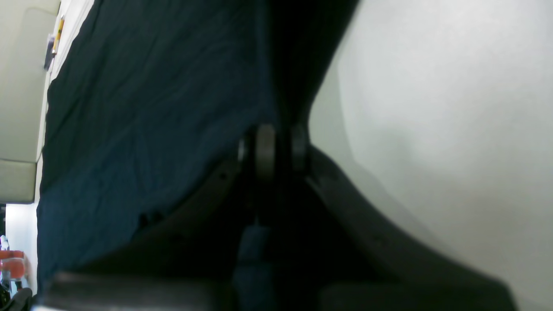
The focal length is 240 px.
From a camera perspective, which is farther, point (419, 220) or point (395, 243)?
point (419, 220)

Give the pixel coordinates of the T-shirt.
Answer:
(129, 108)

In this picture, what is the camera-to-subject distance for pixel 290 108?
5.13 inches

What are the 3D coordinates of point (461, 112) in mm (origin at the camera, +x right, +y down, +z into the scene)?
(68, -16, 87)

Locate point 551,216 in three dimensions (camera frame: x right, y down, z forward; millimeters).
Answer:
(84, 19, 71)

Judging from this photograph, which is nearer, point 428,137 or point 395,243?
point 395,243

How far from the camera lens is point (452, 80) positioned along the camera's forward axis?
8.9cm

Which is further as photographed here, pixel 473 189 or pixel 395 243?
pixel 473 189

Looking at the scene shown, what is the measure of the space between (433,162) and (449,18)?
57 mm

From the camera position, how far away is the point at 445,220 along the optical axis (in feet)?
0.286

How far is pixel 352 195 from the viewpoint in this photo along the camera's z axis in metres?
0.074

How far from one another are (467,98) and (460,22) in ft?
0.099

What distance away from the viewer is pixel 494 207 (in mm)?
79

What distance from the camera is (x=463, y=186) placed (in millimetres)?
85

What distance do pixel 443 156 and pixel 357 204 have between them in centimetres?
4.6

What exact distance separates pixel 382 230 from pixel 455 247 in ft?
0.151

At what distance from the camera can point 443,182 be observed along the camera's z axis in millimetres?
88

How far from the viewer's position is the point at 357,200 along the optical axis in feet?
0.235
